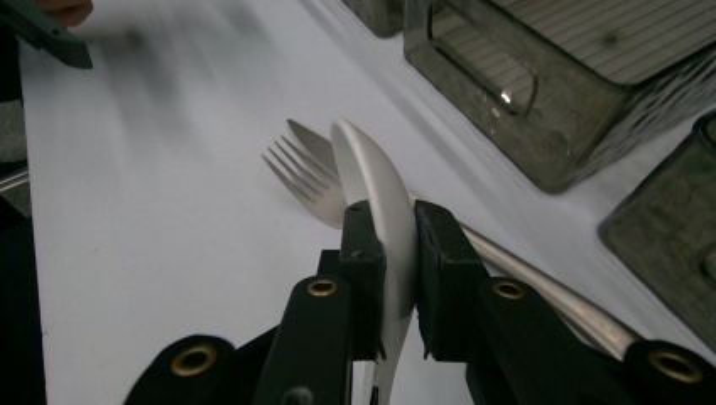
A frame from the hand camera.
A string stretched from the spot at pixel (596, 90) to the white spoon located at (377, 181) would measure 108mm.
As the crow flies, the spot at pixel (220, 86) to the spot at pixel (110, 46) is 129mm.
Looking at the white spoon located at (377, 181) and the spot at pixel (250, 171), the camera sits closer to the white spoon located at (377, 181).
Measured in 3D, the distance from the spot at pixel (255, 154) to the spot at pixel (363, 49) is 118mm.
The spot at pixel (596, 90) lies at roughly 143mm from the camera.
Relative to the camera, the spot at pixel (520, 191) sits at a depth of 202mm.
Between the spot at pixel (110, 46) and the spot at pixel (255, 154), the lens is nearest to the spot at pixel (255, 154).
